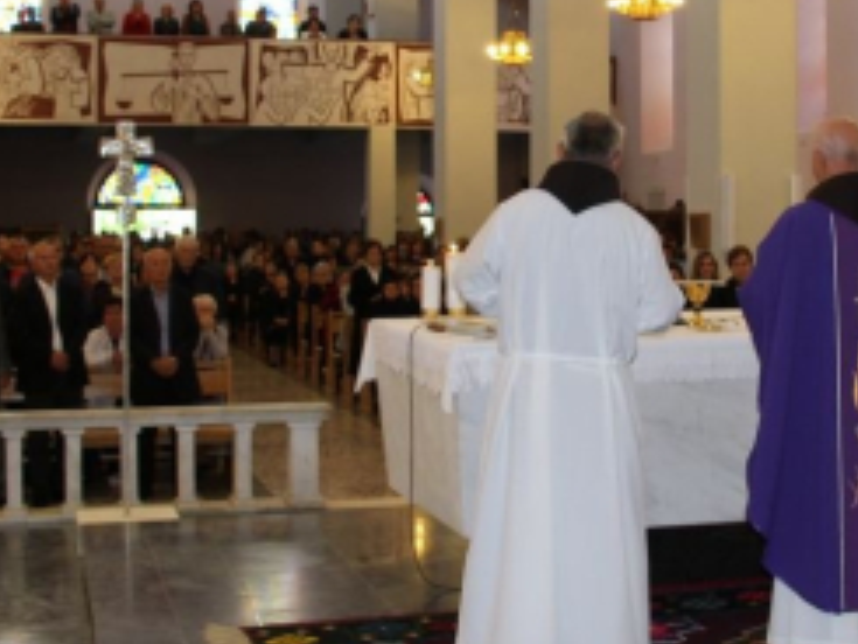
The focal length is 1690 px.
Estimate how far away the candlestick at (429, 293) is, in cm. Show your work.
Edge pixels: (430, 260), (430, 319)
Real size ≈ 25.0 cm
Size in the image = 319 - 260 = 59 px
Distance = focal length * real size / size in the image = 1690 * 25.0 / 59 = 716.1 cm
